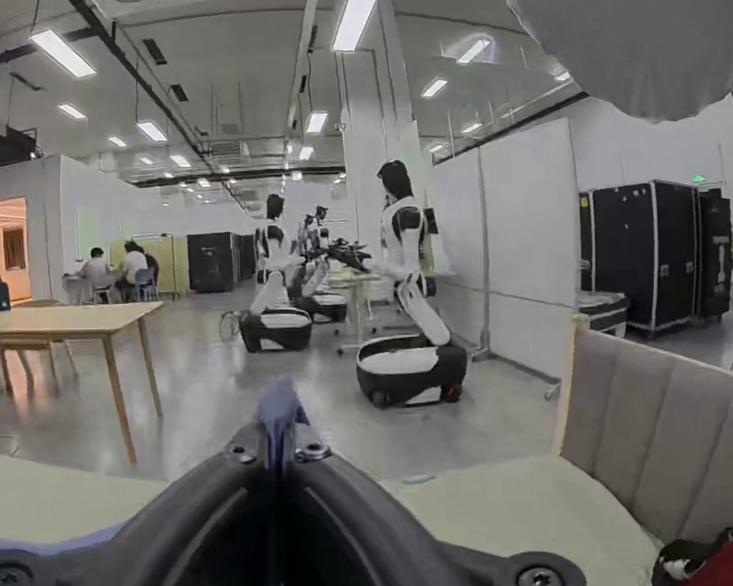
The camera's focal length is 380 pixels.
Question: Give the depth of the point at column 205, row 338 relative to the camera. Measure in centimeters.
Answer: 411 cm.

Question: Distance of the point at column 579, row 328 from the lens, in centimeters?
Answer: 91 cm.

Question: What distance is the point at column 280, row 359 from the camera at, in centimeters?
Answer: 336 cm.

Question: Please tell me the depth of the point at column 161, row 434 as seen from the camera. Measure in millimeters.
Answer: 1872 mm.

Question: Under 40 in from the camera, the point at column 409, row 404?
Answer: Nope.

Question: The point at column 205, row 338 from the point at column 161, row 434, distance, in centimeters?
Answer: 237 cm.

